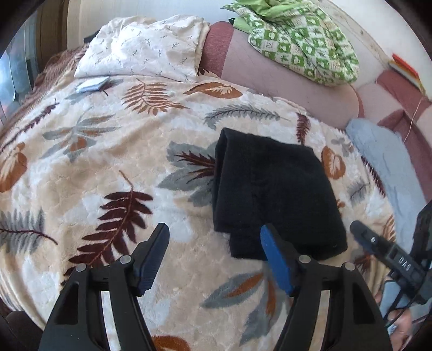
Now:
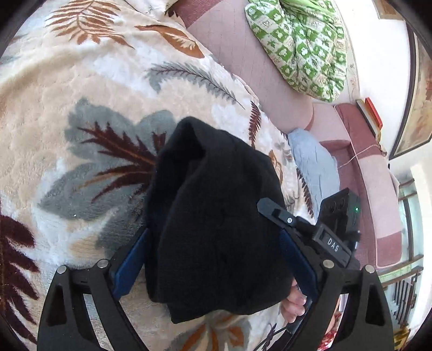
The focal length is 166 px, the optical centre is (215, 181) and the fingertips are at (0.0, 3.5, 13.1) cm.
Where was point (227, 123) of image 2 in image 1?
[274, 135]
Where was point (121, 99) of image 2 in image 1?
[194, 138]
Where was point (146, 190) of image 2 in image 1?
[214, 177]
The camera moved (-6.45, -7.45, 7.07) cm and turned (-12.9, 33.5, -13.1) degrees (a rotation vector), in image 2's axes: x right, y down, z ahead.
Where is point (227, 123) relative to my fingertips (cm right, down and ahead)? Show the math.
In image 1: (274, 135)
Lens distortion: too large to triangulate
Estimated depth ≈ 26.6 cm
Right of the camera ≈ 2.1 cm
Down from the camera ≈ -9.7 cm
Offset = (right, down, depth) − fingertips = (2.1, -9.7, 26.6) − (0.0, 3.5, 13.1) = (2.1, -13.2, 13.5) cm
Between the fingers? no
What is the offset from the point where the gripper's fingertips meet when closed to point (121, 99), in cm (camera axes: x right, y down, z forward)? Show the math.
In image 1: (194, 138)
Lens distortion: too large to triangulate
Estimated depth ≈ 11.9 cm
Right of the camera ≈ -8.4 cm
Down from the camera ≈ -7.4 cm
Offset = (right, down, depth) − fingertips = (-8.4, -7.4, 11.9) − (0.0, 3.5, 13.1) = (-8.4, -10.9, -1.2) cm
Between the fingers? no
